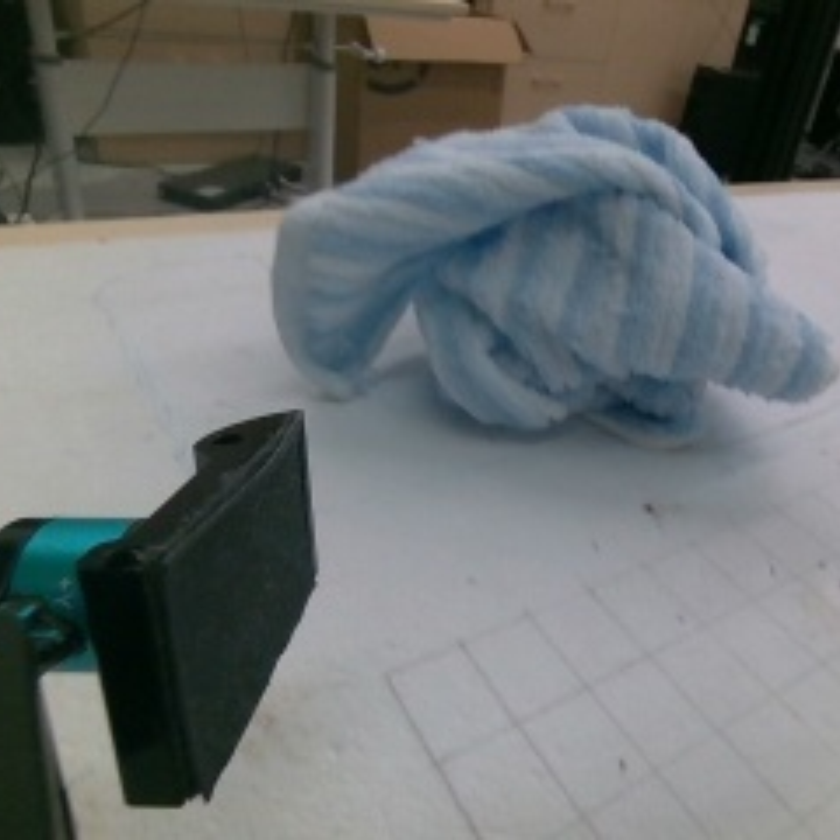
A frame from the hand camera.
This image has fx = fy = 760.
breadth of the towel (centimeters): 15.0
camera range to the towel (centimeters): 22.6
